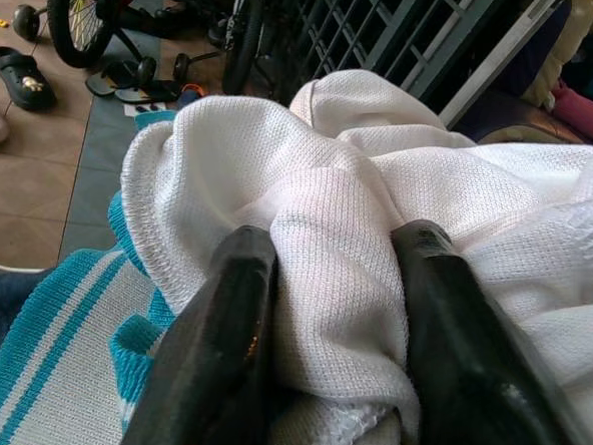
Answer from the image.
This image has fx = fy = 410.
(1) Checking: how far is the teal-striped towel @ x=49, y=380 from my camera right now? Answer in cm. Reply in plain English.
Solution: The z-distance from the camera to the teal-striped towel @ x=49, y=380 is 9.4 cm.
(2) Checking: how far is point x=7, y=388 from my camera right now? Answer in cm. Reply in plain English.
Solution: The z-distance from the camera to point x=7, y=388 is 9.0 cm.
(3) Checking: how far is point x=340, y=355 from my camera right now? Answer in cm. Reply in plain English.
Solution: The z-distance from the camera to point x=340, y=355 is 6.4 cm.
